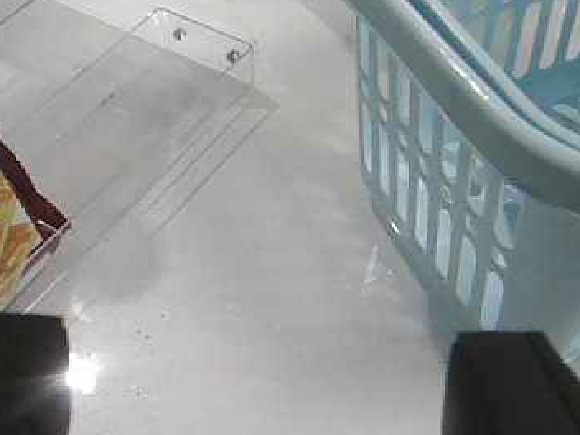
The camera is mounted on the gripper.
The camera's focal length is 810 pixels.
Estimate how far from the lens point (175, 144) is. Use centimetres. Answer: 50.2 cm
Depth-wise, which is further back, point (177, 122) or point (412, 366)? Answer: point (177, 122)
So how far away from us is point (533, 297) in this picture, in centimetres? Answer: 32.8 cm
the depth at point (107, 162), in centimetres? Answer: 49.3 cm
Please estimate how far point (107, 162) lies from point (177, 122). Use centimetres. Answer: 5.2 cm
